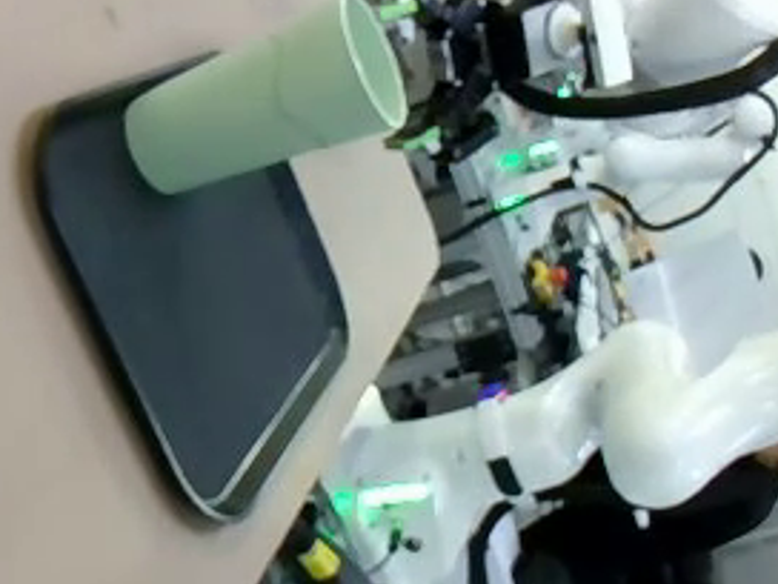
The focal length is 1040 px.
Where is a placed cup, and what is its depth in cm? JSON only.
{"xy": [307, 87], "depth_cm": 56.9}
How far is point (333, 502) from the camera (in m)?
1.048
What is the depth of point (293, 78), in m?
0.571
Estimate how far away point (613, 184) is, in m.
2.398
